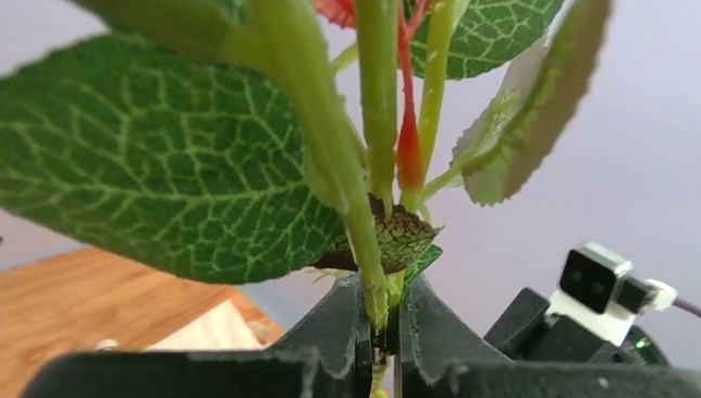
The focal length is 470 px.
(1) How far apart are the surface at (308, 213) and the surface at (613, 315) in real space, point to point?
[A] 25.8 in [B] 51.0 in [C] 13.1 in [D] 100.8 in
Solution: C
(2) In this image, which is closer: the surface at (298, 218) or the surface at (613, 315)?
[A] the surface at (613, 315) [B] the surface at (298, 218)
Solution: B
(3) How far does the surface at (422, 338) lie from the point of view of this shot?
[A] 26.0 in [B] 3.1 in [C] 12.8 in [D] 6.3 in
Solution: B
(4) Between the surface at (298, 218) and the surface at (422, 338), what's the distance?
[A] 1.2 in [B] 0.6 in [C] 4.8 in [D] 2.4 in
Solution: A
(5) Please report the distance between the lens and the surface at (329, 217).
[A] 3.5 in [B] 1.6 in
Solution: A
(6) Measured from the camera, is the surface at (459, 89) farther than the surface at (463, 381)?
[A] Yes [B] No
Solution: A
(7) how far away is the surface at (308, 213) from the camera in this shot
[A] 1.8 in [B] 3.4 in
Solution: B
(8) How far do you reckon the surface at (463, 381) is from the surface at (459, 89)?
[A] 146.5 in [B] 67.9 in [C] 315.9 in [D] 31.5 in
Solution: D
